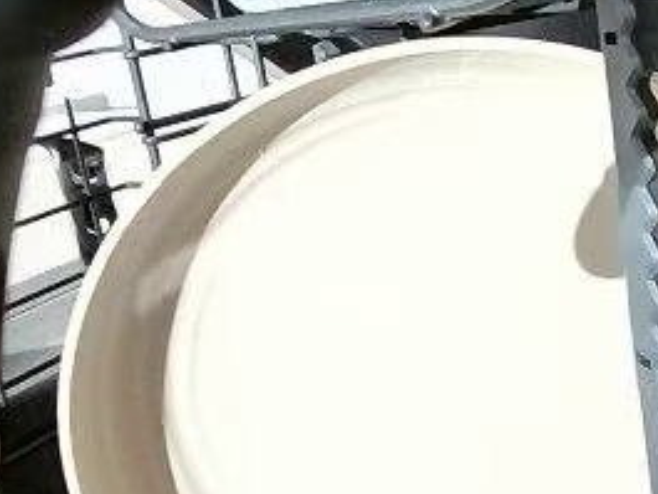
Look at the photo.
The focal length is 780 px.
So how far away from us is pixel x=155, y=314 in this picture? Use inches. No need to be exact.
10
Report the depth value at pixel x=522, y=458. Use inches. No need to be exact.
11
How far is pixel x=271, y=301 away from pixel x=314, y=167? Use inches. No need to be exact.
2
